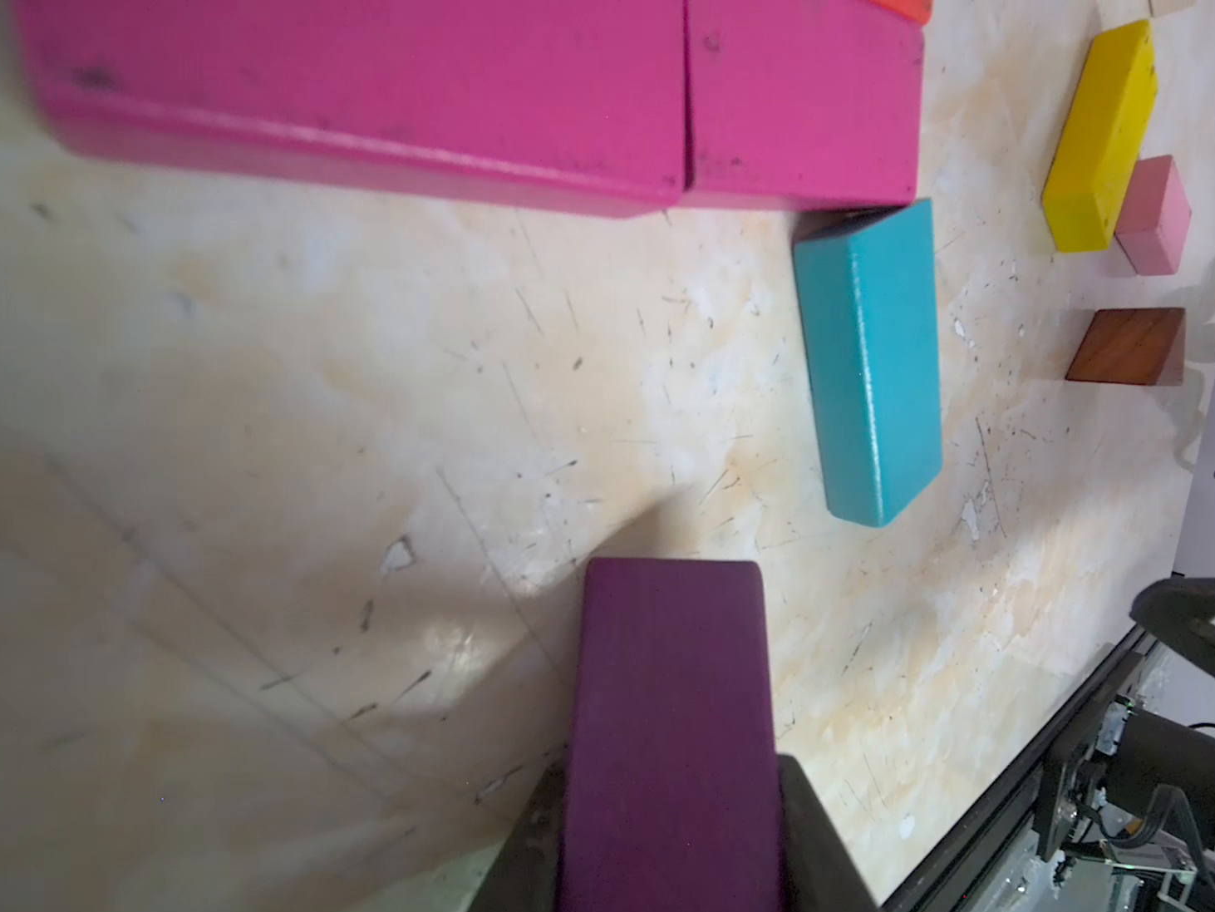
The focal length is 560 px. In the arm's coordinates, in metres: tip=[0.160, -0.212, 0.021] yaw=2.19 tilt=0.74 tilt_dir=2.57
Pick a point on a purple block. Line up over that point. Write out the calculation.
Purple block: pixel (669, 902)
Spot straight below the gripper: (613, 751)
Offset right in the picture ≈ -0.015 m (measured parallel to the ground, though from here the point appears right of the landing spot)
Offset up in the picture ≈ 0.006 m (measured parallel to the ground, though from here the point appears below the landing spot)
Picture right, in the arm's axes = (cos(yaw), sin(yaw)) = (cos(2.19), sin(2.19)) = (-0.580, 0.814)
Picture up, in the arm's axes = (-sin(yaw), cos(yaw)) = (-0.814, -0.580)
Move = offset right × picture right + offset up × picture up = -0.015 × (-0.580, 0.814) + 0.006 × (-0.814, -0.580) = (0.004, -0.016) m
Goal = tip + move = (0.160, -0.212) + (0.004, -0.016) = (0.164, -0.228) m
Distance to move = √(0.004² + (-0.016)²) = 0.016 m
Lined up before the move (within 0.02 m)? 0.016 < 0.02, so yes
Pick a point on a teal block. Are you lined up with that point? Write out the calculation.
Teal block: pixel (863, 268)
Spot straight below the gripper: (613, 751)
Offset right in the picture ≈ 0.047 m
Offset up in the picture ≈ 0.083 m
Picture right, in the arm's axes = (cos(yaw), sin(yaw)) = (cos(2.19), sin(2.19)) = (-0.580, 0.814)
Picture up, in the arm's axes = (-sin(yaw), cos(yaw)) = (-0.814, -0.580)
Move = offset right × picture right + offset up × picture up = 0.047 × (-0.580, 0.814) + 0.083 × (-0.814, -0.580) = (-0.095, -0.010) m
Goal = tip + move = (0.160, -0.212) + (-0.095, -0.010) = (0.065, -0.222) m
Distance to move = √((-0.095)² + (-0.010)²) = 0.096 m
Lined up (within 0.02 m)? 0.096 ≥ 0.02, so no
